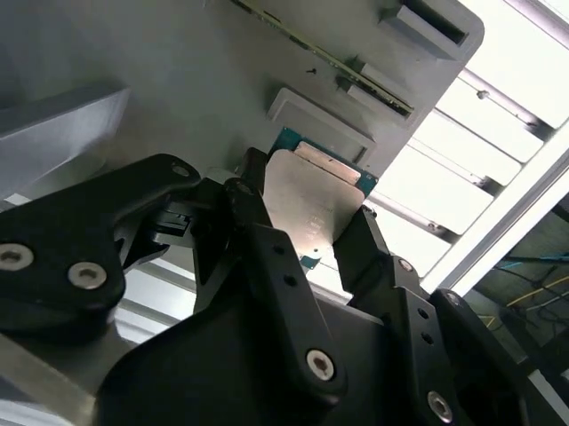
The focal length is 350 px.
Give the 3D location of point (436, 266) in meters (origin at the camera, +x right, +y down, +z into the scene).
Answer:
(0.104, 0.038, 0.238)

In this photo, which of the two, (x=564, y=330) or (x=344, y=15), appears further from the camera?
(x=564, y=330)

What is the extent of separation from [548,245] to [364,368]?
138.9cm

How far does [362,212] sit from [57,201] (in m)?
0.109

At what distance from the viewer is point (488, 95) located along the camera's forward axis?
0.621ft

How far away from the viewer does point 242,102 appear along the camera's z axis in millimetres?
183

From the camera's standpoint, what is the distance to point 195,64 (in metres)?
0.175

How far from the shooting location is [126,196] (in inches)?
3.44

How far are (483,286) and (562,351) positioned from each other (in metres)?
0.314

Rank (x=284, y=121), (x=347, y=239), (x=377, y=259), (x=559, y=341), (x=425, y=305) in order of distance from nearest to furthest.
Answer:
1. (x=425, y=305)
2. (x=377, y=259)
3. (x=347, y=239)
4. (x=284, y=121)
5. (x=559, y=341)

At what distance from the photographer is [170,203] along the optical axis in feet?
0.333

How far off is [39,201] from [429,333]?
96 millimetres

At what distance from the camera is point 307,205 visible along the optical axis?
147mm

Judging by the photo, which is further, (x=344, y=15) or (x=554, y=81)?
(x=554, y=81)

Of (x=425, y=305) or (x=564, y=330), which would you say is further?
(x=564, y=330)

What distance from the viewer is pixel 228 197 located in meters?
0.107

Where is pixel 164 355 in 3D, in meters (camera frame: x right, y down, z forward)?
(-0.021, 0.025, 0.061)

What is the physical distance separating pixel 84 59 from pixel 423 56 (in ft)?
0.555

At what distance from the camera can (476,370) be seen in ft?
0.311

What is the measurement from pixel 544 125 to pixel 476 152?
0.127 feet

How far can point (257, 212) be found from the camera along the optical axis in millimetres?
105

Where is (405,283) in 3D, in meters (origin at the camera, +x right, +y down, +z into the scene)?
(0.039, 0.023, 0.113)

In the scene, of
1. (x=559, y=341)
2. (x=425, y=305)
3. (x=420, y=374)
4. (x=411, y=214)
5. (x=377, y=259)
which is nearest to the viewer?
(x=420, y=374)
